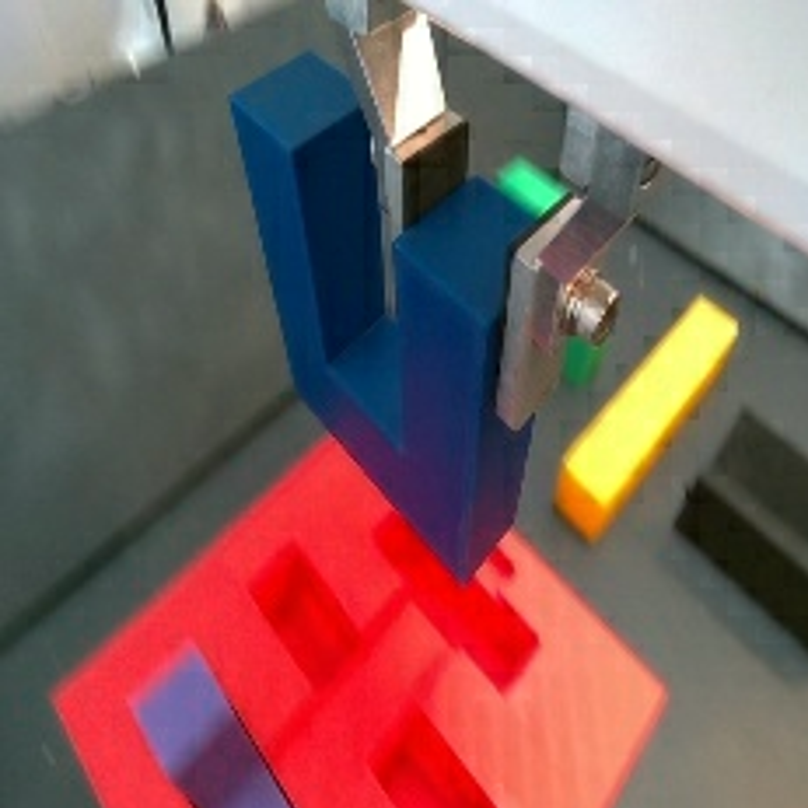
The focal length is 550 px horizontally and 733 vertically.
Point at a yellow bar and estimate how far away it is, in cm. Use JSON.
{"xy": [624, 442], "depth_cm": 39.6}
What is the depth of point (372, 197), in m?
0.18
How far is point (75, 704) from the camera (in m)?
0.28
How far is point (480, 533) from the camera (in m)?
0.19
